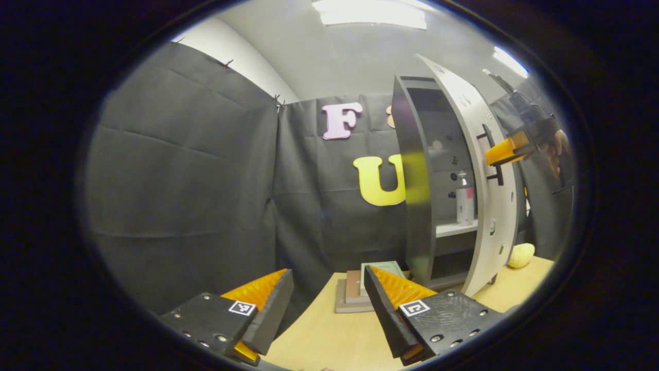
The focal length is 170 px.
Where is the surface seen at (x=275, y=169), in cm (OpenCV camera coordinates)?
(-35.4, -12.9, 102.7)

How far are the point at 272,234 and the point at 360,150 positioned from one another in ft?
2.65

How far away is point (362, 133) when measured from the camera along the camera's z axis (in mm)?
1014

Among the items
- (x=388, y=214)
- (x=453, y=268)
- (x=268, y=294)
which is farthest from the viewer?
(x=388, y=214)

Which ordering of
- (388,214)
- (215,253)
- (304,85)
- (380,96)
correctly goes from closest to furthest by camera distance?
(215,253), (388,214), (380,96), (304,85)

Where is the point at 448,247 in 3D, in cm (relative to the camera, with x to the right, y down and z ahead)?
(59.5, 34.0, 60.2)

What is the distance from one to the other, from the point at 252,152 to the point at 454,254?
1.28 m

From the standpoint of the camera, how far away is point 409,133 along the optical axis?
0.54 metres

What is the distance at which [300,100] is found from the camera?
249.3cm

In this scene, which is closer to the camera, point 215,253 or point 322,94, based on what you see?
point 215,253

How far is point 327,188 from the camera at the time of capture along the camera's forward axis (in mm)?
982

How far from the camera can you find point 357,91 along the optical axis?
2226mm

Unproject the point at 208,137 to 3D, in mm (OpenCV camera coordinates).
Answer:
(-561, -260, 573)

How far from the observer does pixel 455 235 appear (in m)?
0.60

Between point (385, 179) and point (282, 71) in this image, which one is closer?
point (385, 179)

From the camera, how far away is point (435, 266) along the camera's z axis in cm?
51.0

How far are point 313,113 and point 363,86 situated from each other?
1701 millimetres

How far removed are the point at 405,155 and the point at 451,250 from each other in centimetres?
59.9

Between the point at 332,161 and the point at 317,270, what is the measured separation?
79.1 cm

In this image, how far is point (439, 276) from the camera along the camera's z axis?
41.5 centimetres

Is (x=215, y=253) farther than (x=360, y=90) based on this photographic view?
No

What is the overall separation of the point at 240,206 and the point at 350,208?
1.996 ft

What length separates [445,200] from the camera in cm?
65.4
